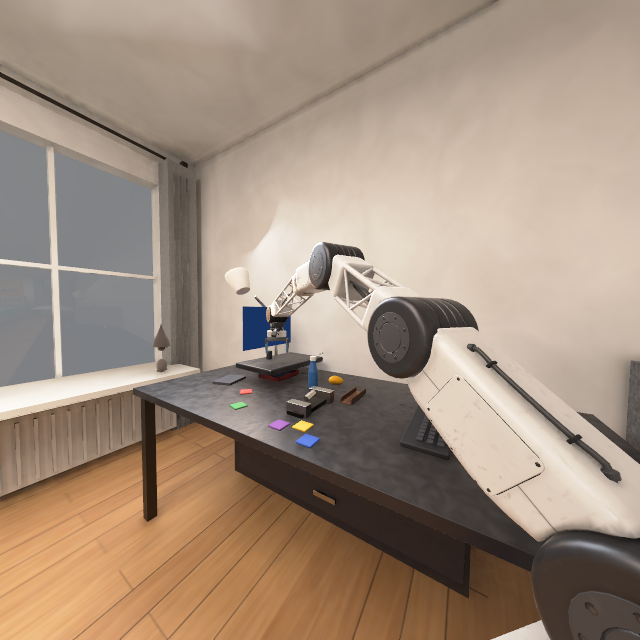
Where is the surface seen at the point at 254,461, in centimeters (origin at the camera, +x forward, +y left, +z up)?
(149.5, 41.6, -89.9)

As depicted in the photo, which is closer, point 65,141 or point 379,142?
point 379,142

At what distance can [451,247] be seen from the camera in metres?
1.293

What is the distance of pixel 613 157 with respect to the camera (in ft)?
3.206

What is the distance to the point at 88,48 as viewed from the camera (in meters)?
1.385

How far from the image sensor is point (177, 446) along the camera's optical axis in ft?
6.584

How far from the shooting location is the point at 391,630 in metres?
0.863

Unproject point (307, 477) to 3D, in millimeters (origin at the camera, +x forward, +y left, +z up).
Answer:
(1278, 68, -856)

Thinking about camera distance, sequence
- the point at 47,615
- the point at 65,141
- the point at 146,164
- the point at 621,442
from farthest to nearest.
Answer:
1. the point at 146,164
2. the point at 65,141
3. the point at 47,615
4. the point at 621,442

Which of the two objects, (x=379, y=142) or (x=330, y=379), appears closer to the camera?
(x=330, y=379)

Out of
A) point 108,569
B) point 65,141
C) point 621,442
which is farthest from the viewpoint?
point 65,141

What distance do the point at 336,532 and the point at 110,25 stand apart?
2.975 metres

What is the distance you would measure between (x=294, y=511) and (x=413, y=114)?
241.6 centimetres

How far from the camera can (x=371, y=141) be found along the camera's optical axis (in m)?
1.509

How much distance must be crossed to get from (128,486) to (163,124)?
2749 millimetres

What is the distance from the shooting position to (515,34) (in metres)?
1.127

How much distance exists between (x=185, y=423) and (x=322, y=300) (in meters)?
1.897

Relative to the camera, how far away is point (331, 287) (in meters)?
0.601

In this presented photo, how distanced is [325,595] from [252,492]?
70.8 centimetres

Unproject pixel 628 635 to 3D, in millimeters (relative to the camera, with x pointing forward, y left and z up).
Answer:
(167, -219, -224)

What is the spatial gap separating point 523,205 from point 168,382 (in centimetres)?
209.6

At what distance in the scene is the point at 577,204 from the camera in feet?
3.398

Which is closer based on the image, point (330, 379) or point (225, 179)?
point (330, 379)
